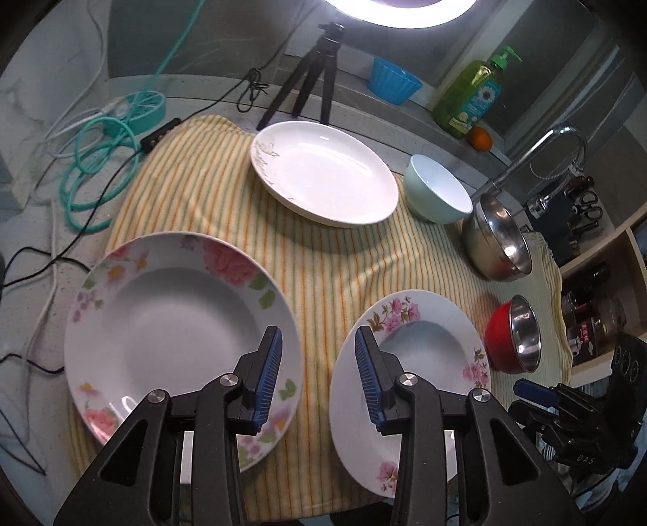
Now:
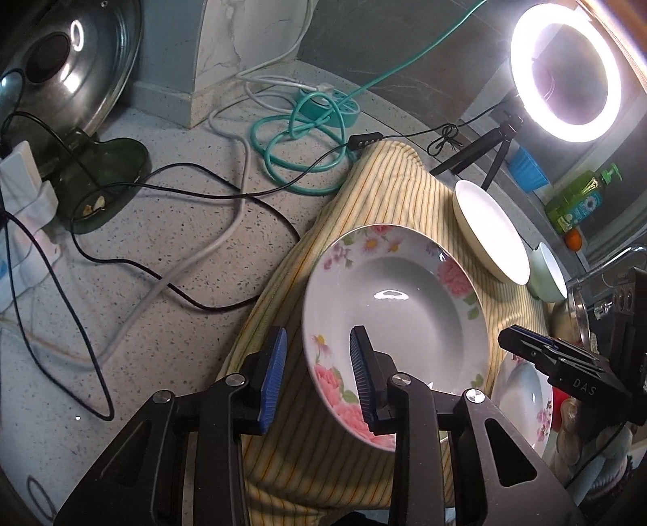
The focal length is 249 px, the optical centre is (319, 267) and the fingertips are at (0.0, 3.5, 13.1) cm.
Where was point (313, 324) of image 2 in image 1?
[77, 376]
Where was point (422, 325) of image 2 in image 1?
[210, 337]
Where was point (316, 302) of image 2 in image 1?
[76, 355]
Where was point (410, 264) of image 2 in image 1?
[170, 272]
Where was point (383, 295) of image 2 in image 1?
[156, 316]
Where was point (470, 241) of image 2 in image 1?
[280, 199]
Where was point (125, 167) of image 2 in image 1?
out of view
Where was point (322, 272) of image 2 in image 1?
[73, 325]
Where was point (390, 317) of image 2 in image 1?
[168, 339]
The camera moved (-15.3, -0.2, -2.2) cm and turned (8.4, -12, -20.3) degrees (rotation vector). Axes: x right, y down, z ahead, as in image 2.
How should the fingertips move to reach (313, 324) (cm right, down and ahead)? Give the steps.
Same point in image 1: (77, 376)
Lens distortion: too large to triangulate
Depth ≈ 14.1 cm
Right of the camera = (x - centre x) * depth / focal length = (313 - 319) * 14.1 / 249 = -0.3 cm
Down from the camera = (y - centre y) * depth / focal length = (324 - 267) * 14.1 / 249 = 3.2 cm
From the fingertips = (right, down, depth) - fingertips = (-0.3, 3.2, 14.1) - (0.0, 3.5, 13.1) = (-0.3, -0.3, 1.0) cm
Is that point where the fingertips would close? maybe
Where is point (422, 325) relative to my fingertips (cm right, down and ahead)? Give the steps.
Same point in image 1: (210, 337)
Lens distortion: too large to triangulate
Depth ≈ 20.0 cm
Right of the camera ≈ 9.0 cm
Down from the camera ≈ 5.1 cm
From the fingertips = (right, down, depth) - fingertips = (9.0, 5.1, 20.0) - (0.0, 3.5, 13.1) = (9.0, 1.6, 6.9) cm
Is that point where the fingertips would close? no
